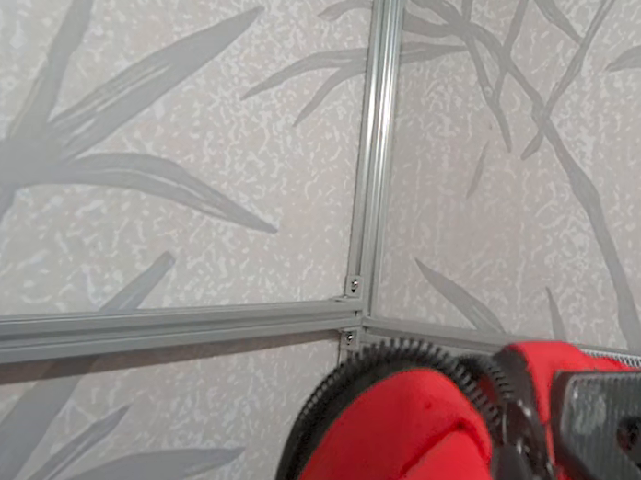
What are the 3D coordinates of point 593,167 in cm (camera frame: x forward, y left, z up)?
(67.2, -31.7, 7.5)

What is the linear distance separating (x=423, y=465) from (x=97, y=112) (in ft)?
1.937

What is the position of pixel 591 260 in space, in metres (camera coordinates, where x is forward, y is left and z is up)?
(0.673, -0.310, -0.026)

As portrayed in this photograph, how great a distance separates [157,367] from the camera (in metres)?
0.694

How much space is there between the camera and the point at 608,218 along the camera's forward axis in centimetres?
65.9

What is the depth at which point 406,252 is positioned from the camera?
851mm

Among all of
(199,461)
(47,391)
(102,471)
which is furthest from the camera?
(199,461)

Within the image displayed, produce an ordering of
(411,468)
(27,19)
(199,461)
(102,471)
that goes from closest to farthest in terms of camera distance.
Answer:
1. (411,468)
2. (27,19)
3. (102,471)
4. (199,461)

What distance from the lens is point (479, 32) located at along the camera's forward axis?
78.2 centimetres

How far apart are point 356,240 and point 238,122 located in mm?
231

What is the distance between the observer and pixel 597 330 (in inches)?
26.25

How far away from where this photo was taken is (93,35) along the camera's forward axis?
2.003 ft

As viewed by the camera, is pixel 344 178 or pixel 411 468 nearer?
pixel 411 468

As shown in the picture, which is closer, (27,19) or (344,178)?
(27,19)

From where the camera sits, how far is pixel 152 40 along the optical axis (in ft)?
2.128

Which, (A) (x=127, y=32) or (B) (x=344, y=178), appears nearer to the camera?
(A) (x=127, y=32)

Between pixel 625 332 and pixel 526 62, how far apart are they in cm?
32.9

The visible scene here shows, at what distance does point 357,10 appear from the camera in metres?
0.849

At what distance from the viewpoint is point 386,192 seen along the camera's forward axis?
0.875 metres

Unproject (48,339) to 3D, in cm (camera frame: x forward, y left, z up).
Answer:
(58.0, 20.0, -6.6)

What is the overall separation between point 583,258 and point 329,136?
35.7cm

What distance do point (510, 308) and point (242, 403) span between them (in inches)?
12.51

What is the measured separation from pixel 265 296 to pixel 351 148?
217 mm
